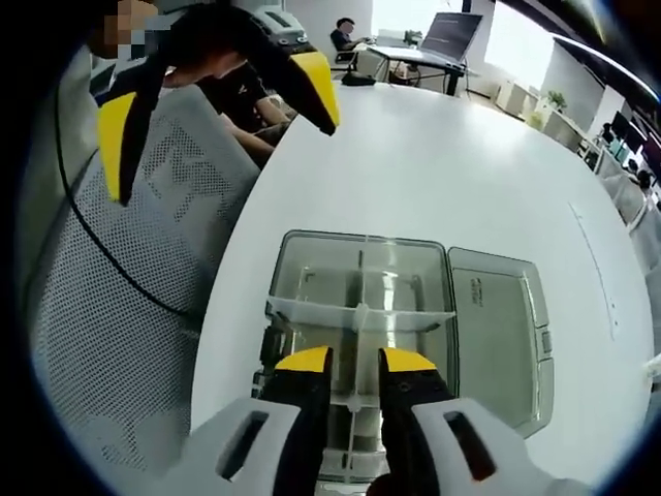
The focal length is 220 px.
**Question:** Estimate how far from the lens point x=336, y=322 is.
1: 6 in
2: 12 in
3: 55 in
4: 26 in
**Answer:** 1

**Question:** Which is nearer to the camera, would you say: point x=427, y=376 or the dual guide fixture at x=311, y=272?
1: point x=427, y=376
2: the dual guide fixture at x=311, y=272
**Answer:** 1

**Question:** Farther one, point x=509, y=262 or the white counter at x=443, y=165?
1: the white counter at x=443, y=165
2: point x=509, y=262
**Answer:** 1

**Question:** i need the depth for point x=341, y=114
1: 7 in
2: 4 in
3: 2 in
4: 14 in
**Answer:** 4

